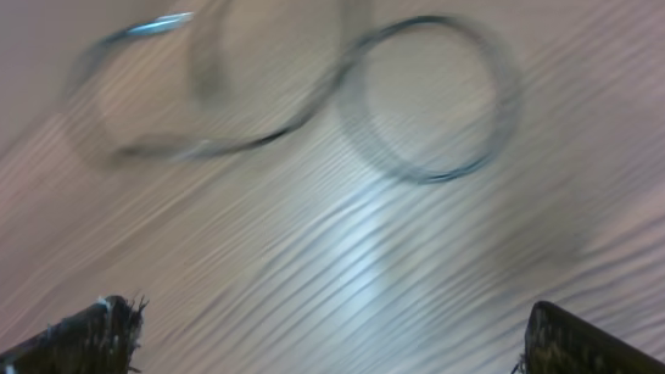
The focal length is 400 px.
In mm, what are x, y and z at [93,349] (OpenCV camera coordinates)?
(-49, 33, 81)

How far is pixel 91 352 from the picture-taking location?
81mm

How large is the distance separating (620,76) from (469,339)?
0.705ft

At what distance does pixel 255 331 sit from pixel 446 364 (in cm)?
15.2

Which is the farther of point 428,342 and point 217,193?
point 217,193

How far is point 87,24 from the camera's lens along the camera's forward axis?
1.135 feet

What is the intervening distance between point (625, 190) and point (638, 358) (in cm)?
25.2

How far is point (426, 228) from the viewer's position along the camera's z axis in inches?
11.74

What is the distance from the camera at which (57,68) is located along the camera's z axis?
36.7 centimetres

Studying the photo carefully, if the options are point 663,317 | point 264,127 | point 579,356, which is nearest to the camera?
point 579,356

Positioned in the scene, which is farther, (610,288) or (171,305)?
(171,305)

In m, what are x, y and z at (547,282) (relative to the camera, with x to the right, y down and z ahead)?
(0.150, 0.066, 0.275)

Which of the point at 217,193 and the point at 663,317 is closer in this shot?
the point at 663,317

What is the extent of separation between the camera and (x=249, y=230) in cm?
33.6

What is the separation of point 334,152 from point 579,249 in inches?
7.48

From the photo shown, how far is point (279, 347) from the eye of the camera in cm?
32.3

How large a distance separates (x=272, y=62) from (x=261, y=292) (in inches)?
7.71

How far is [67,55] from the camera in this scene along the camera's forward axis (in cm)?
36.0

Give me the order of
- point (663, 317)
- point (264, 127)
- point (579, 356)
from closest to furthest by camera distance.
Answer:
point (579, 356)
point (663, 317)
point (264, 127)

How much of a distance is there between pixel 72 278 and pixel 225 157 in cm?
19.7

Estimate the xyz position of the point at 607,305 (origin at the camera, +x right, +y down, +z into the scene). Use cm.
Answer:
(18.6, 8.0, 26.5)

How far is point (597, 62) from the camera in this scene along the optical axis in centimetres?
27.5

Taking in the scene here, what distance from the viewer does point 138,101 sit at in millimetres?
375
